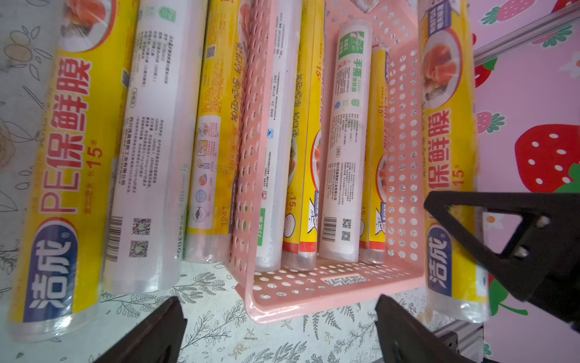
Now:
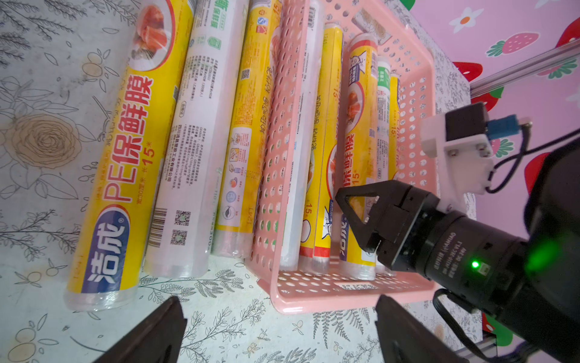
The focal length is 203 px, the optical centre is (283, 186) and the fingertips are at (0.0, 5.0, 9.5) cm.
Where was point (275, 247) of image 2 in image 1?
[249, 250]
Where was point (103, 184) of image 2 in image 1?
[38, 194]
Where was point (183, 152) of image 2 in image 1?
[137, 150]
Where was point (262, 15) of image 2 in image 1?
out of view
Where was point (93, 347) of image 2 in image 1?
out of view
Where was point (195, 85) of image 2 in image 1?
[146, 68]
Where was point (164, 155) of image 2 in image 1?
[117, 153]
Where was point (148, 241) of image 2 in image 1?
[105, 254]
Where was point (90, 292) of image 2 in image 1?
[35, 320]
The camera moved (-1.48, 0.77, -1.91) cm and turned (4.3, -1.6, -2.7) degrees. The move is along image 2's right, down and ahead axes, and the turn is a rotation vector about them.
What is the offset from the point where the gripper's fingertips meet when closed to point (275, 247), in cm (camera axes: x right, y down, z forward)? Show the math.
Same point in image 1: (249, 250)
Lens distortion: small
Without the rotation = (249, 250) rotated by (-4.3, 1.6, 2.7) degrees = (251, 265)
Parallax in x = 251 - 275 = -24 px
Pixels from centre = 251 - 283 = -32 px
Depth = (focal length * move right - pixels from centre * move ahead) / parallax = (203 * (-1.48) - (-32) * (-1.91)) / (-24) = (-300.44 - 61.12) / (-24) = -361.56 / (-24) = 15.1 cm
Right of the camera ~ -0.6 cm
Down from the camera ~ 4.2 cm
Offset = (right, down, depth) - fingertips = (-0.6, 4.2, 15.1) - (0.0, 5.0, 9.5) = (-0.6, -0.8, 5.6) cm
Between the fingers? no
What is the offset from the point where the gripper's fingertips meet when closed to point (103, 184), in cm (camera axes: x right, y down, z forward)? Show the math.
Same point in image 1: (38, 194)
Lens distortion: small
Without the rotation = (38, 194) rotated by (-4.3, 1.6, 2.7) degrees = (50, 198)
Parallax in x = 50 - 103 = -53 px
Pixels from centre = 50 - 283 = -233 px
Depth = (focal length * move right - pixels from centre * move ahead) / parallax = (203 * (-1.48) - (-233) * (-1.91)) / (-53) = (-300.44 - 445.03) / (-53) = -745.47 / (-53) = 14.1 cm
Right of the camera = (x - centre x) * depth / focal length = (103 - 283) * 14.1 / 203 = -12.5 cm
Down from the camera = (y - centre y) * depth / focal length = (184 - 186) * 14.1 / 203 = -0.1 cm
Offset = (right, down, depth) - fingertips = (-12.5, -0.1, 14.1) - (0.0, 5.0, 9.5) = (-12.5, -5.1, 4.6) cm
Between the fingers? no
